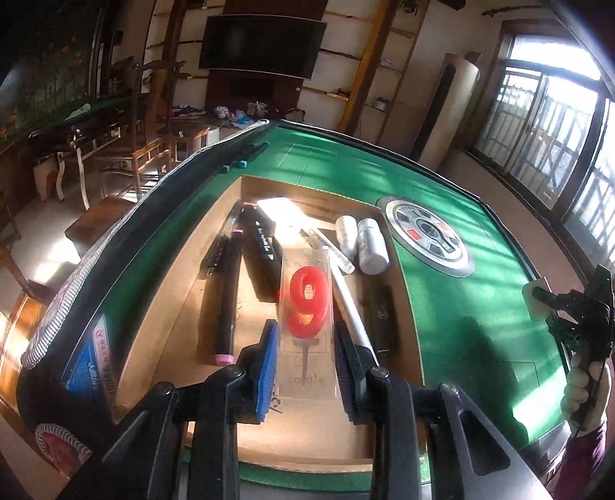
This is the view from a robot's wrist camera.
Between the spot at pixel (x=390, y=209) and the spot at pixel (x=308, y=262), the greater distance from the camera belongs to the spot at pixel (x=390, y=209).
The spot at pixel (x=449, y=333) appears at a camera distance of 239 millimeters.
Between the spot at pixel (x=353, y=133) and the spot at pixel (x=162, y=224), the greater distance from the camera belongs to the spot at pixel (x=353, y=133).
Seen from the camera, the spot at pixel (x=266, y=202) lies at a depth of 282 millimeters.
